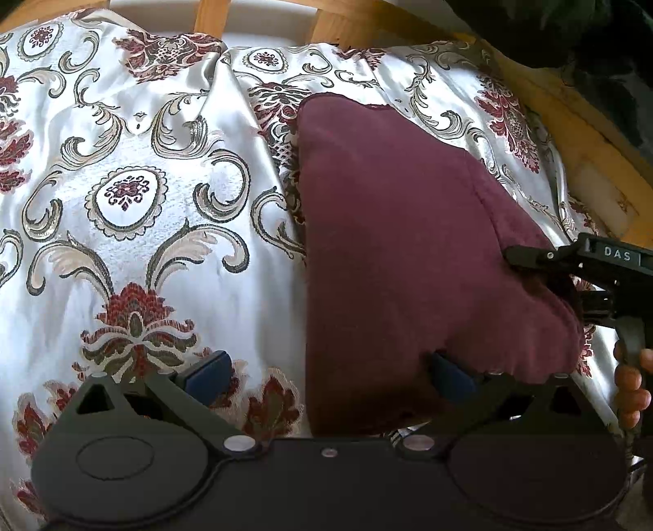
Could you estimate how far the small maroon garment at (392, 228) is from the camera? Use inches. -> Around 7.0 inches
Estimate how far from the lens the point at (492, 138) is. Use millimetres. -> Around 327 millimetres
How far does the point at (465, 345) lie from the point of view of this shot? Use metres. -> Around 0.153 metres
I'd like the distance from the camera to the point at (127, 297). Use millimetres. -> Around 151 millimetres
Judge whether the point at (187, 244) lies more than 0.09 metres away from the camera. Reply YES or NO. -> YES
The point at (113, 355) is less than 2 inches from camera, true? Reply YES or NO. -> NO
